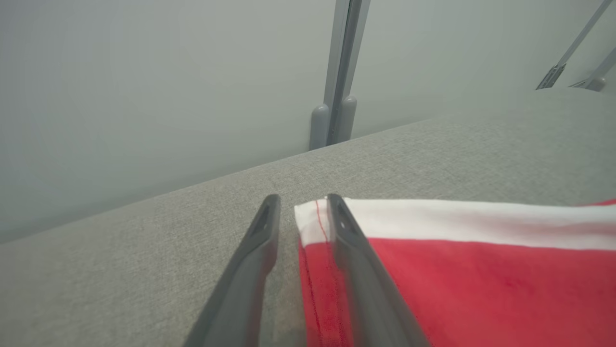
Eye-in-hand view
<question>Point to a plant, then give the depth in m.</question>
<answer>The camera can't see the plant from here.</answer>
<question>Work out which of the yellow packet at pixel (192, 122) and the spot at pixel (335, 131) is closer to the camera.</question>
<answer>I can't answer that: there isn't a yellow packet in the photo.</answer>
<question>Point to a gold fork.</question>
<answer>I can't tell, because I don't see any gold fork.</answer>
